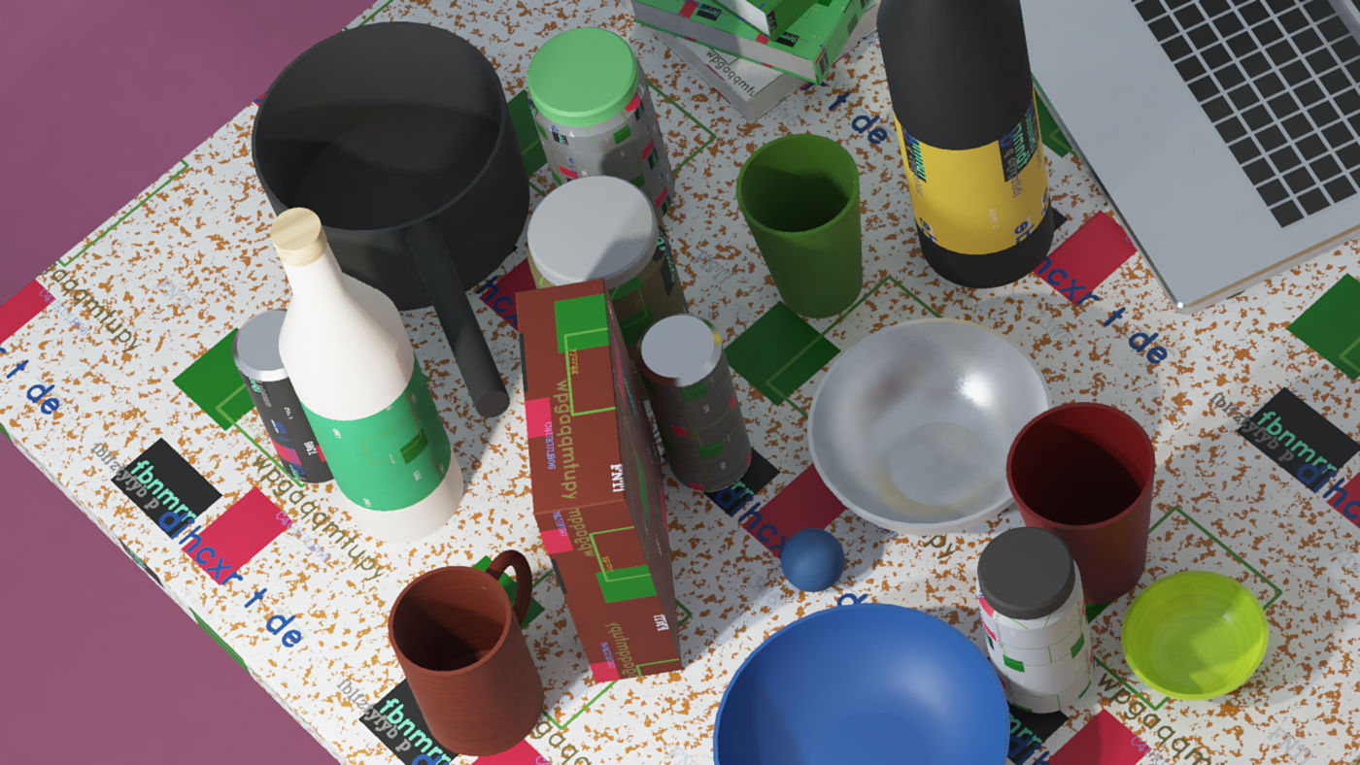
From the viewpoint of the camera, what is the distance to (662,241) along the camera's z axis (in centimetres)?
262.5

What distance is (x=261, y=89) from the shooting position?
3.84 metres

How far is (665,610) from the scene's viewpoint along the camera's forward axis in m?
2.56

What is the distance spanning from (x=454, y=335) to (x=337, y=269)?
156 millimetres

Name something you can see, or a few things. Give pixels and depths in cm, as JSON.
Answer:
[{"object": "box", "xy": [597, 481], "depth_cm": 244.2}, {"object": "jar", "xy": [598, 114], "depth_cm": 266.9}]

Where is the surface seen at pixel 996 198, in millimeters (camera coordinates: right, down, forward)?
(197, -115, 2638)

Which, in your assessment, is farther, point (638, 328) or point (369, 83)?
point (369, 83)

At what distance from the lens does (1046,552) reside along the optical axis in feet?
8.07

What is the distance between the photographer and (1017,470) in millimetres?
2529

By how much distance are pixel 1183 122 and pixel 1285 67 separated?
0.08 metres

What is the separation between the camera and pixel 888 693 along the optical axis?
2.57 meters

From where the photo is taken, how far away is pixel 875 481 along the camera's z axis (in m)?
2.65

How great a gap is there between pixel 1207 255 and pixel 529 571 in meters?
0.48

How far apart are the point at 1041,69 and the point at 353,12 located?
1211 mm

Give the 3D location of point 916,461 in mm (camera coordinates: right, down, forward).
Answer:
(149, 50, 2654)

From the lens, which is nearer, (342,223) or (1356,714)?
(1356,714)

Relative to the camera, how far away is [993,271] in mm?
2703

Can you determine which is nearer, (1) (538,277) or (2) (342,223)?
(1) (538,277)
